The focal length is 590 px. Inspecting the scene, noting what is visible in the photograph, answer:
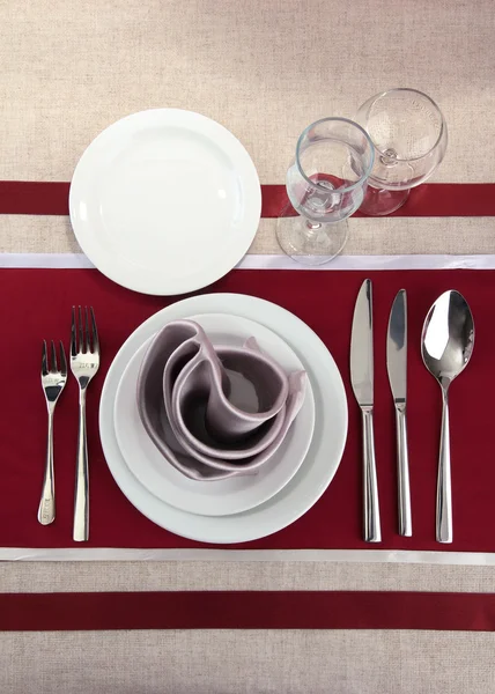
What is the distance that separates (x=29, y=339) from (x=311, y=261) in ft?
1.04

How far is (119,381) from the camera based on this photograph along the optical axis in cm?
59

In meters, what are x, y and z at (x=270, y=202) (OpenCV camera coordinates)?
(0.03, -0.16, 0.67)

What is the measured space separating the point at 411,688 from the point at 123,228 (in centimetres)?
57

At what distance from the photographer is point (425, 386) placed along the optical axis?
0.65m

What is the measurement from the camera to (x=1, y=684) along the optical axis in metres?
0.60

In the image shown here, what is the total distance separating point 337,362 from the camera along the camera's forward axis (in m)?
0.64

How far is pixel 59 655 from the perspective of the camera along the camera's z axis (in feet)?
1.99

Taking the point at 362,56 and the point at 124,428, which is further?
the point at 362,56

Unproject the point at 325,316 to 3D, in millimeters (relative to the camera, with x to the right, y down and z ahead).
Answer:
(86, -34, 652)

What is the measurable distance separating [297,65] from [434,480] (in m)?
0.49

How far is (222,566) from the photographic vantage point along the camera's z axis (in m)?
0.62

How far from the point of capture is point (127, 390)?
0.57 m

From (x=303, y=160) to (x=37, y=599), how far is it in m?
0.53

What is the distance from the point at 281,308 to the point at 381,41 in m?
0.35

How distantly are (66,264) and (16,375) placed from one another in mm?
131

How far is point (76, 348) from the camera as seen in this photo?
63 cm

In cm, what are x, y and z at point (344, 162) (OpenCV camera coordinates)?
(10, -20, 63)

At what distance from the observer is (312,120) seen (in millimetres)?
680

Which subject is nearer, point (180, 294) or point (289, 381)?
point (289, 381)

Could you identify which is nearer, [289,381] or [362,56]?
[289,381]
